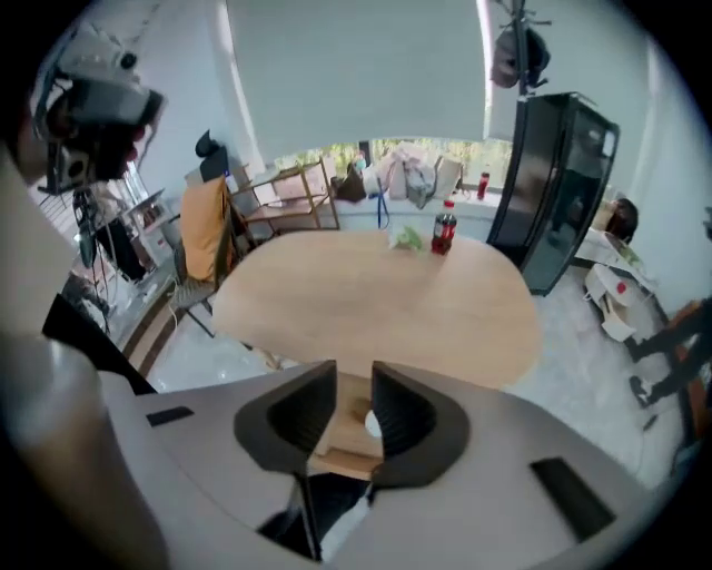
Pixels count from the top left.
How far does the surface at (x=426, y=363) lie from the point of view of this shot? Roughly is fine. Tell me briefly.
About 0.28 meters.
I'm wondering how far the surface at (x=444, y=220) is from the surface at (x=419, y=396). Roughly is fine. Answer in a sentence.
They're about 0.45 meters apart.
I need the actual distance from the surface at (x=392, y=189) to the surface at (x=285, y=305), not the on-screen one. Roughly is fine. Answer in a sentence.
It comes to 0.97 meters.
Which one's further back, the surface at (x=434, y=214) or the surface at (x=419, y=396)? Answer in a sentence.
The surface at (x=434, y=214) is the farther one.
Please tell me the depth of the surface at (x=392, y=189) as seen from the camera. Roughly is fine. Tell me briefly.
About 0.99 meters.
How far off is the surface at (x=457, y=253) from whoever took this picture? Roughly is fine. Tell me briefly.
Approximately 0.48 meters.
